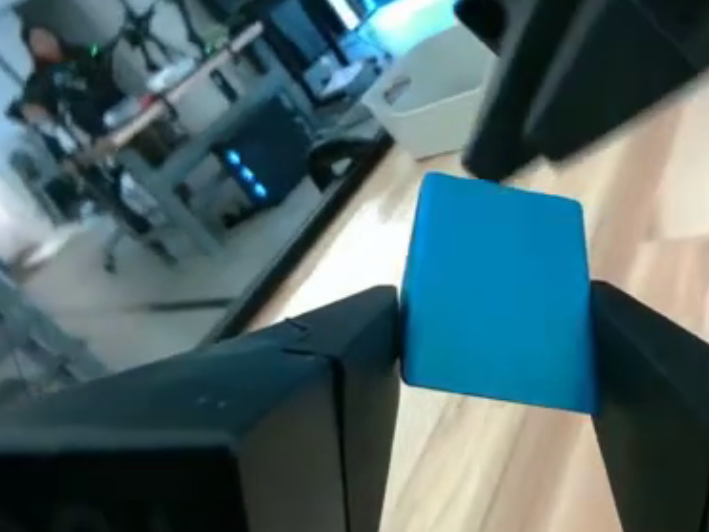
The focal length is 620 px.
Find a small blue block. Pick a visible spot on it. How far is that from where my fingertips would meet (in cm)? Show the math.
Where the fingertips would meet: at (486, 317), depth ≈ 11.0 cm
Small blue block: at (496, 262), depth ≈ 10.0 cm
Forward = object depth - fingertip depth = 10.0 - 11.0 = -1.0 cm
Right of the fingertips ≈ 0.1 cm
Down from the fingertips ≈ -1.1 cm
Straight-line distance = sqrt(forward^2 + right^2 + down^2) = sqrt((-1.0)^2 + 0.1^2 + (-1.1)^2) = 1.5 cm
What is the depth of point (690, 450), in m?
0.065
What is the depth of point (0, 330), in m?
2.692
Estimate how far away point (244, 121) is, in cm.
347.6
